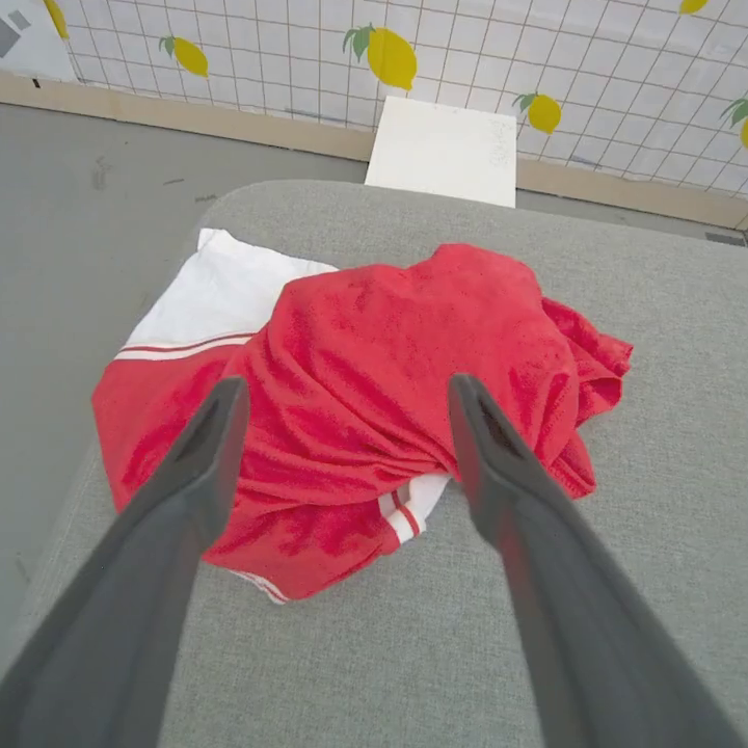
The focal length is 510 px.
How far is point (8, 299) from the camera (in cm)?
78.9
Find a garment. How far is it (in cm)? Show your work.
Location: (346, 344)
Edges: (350, 574), (368, 266)
Apparent span = √((368 − 350)² + (574 − 266)²) = 309 px
Real span ≈ 16.4 cm
Depth = focal length × real span ÷ apparent span = 510 × 16.4 ÷ 309 = 27.1 cm
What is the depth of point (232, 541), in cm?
23.6
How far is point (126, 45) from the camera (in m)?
0.828
